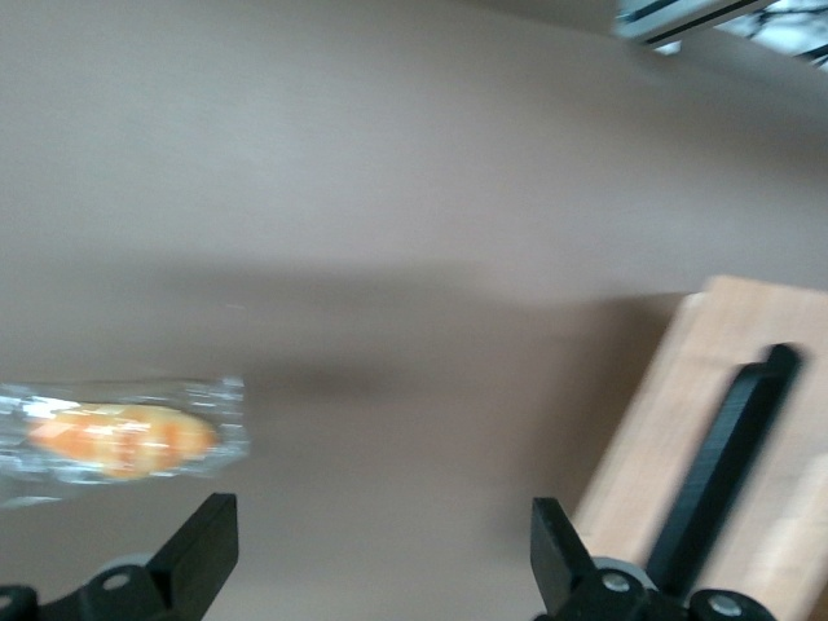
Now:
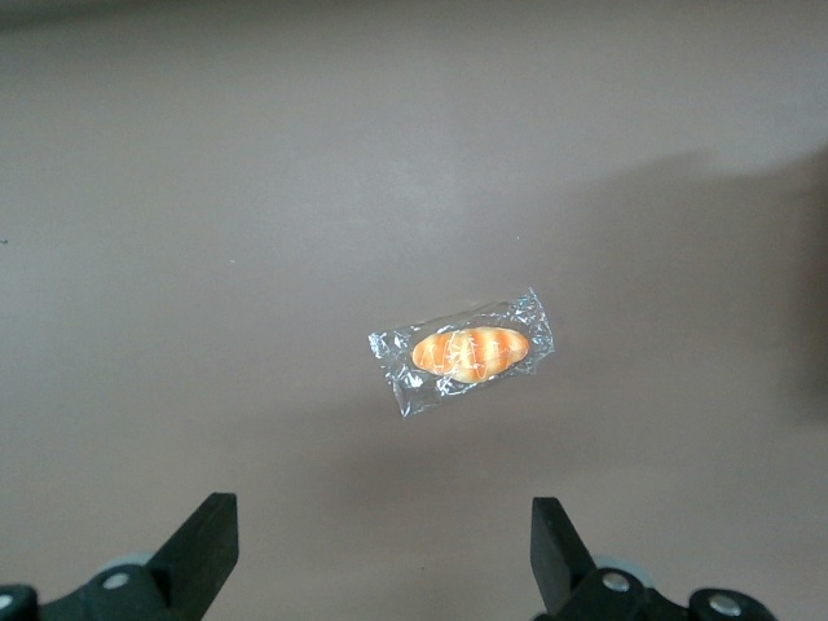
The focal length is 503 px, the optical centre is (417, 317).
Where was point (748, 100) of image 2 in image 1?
[537, 226]
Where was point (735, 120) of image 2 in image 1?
[519, 244]
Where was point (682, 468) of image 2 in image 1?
[363, 595]
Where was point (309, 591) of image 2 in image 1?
out of view
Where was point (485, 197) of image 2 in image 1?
[197, 243]
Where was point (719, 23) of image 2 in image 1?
[533, 132]
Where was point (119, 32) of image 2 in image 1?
out of view
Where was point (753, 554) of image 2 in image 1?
out of view
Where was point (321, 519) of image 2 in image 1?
out of view
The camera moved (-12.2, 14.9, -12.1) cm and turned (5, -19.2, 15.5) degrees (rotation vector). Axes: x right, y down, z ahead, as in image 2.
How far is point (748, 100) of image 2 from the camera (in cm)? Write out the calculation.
In image 1: (537, 226)
Lens distortion: small
Corrected for the turn = (537, 226) rotated by (-5, 19.2, -15.5) degrees = (704, 204)
Shift in y = 204 - 100 = 104 px
Pixels from centre = 204 - 317 = -113 px
Depth = (focal length * move down - pixels from centre * move ahead) / shift = (503 * 14.9 - (-113) * (-12.1)) / 104 = (7494.7 - 1367.3) / 104 = 6127.4 / 104 = 58.9 cm
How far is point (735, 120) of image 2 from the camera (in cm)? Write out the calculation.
In image 1: (519, 244)
Lens distortion: small
Corrected for the turn = (519, 244) rotated by (-5, 19.2, -15.5) degrees = (689, 230)
Shift in y = 230 - 120 = 110 px
Pixels from centre = 230 - 317 = -87 px
Depth = (focal length * move down - pixels from centre * move ahead) / shift = (503 * 14.9 - (-87) * (-12.1)) / 110 = (7494.7 - 1052.7) / 110 = 6442 / 110 = 58.6 cm
